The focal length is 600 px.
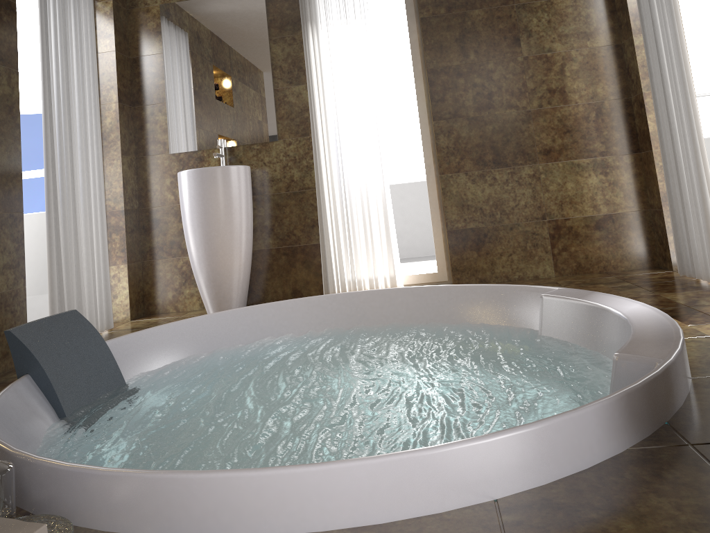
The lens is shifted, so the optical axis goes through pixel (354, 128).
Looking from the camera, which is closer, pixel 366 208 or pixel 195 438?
pixel 195 438

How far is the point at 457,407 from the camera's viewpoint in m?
1.42

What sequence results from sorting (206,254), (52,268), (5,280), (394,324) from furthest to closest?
(206,254) > (52,268) > (5,280) > (394,324)

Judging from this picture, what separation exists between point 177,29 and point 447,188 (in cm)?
218

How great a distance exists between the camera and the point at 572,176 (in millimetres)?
3823

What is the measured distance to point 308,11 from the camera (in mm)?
4125

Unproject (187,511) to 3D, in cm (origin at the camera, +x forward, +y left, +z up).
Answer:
(87, 24, -55)

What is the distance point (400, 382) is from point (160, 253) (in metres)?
2.84

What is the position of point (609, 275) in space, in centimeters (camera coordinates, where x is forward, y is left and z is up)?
(359, -152, -88)

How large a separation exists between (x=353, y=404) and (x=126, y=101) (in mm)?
3198

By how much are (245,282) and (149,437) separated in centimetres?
236

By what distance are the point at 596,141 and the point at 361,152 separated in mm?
1509

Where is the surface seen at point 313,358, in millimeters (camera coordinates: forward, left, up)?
(2003, 138, -768)

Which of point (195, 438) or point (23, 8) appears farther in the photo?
point (23, 8)

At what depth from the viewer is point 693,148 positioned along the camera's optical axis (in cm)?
293

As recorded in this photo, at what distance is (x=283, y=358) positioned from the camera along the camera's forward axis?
2061mm

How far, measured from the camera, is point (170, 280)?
13.3ft

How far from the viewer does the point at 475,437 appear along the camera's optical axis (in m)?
0.89

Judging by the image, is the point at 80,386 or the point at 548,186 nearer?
the point at 80,386

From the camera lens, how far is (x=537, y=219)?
382cm

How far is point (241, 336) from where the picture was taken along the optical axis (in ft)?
7.76

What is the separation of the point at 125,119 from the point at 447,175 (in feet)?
7.26

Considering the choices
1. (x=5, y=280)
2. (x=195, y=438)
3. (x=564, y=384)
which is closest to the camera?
(x=195, y=438)
